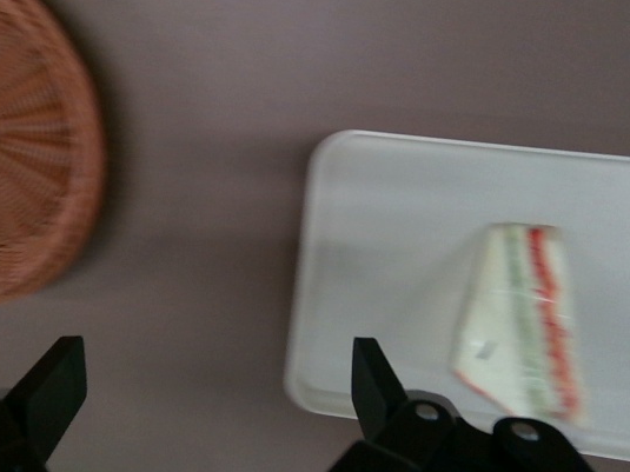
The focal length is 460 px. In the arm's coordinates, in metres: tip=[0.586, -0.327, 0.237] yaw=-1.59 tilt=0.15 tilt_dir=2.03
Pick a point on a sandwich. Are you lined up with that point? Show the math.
Sandwich: pixel (523, 314)
Going straight down, the gripper lands at: (277, 194)
Gap right in the picture ≈ 0.188 m
Gap up in the picture ≈ -0.077 m
Picture right, in the arm's axes = (cos(yaw), sin(yaw)) = (cos(-1.59), sin(-1.59)) = (-0.019, -1.000)
Picture up, in the arm's axes = (-sin(yaw), cos(yaw)) = (1.000, -0.019)
Move = gap right * picture right + gap up * picture up = 0.188 * (-0.019, -1.000) + (-0.077) * (1.000, -0.019) = (-0.081, -0.187) m
Target = tip + move = (0.586, -0.327) + (-0.081, -0.187) = (0.505, -0.514) m
Length of the move = sqrt((-0.081)^2 + (-0.187)^2) = 0.204 m
Lined up (within 0.02 m)? 0.204 >= 0.02, so no
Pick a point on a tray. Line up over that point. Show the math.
Tray: pixel (383, 214)
Going straight down, the gripper lands at: (277, 194)
Gap right in the picture ≈ 0.087 m
Gap up in the picture ≈ -0.015 m
Picture right, in the arm's axes = (cos(yaw), sin(yaw)) = (cos(-1.59), sin(-1.59)) = (-0.019, -1.000)
Picture up, in the arm's axes = (-sin(yaw), cos(yaw)) = (1.000, -0.019)
Move = gap right * picture right + gap up * picture up = 0.087 * (-0.019, -1.000) + (-0.015) * (1.000, -0.019) = (-0.017, -0.087) m
Target = tip + move = (0.586, -0.327) + (-0.017, -0.087) = (0.569, -0.414) m
Length of the move = sqrt((-0.017)^2 + (-0.087)^2) = 0.089 m
Lined up before the move (within 0.02 m)? 0.089 >= 0.02, so no
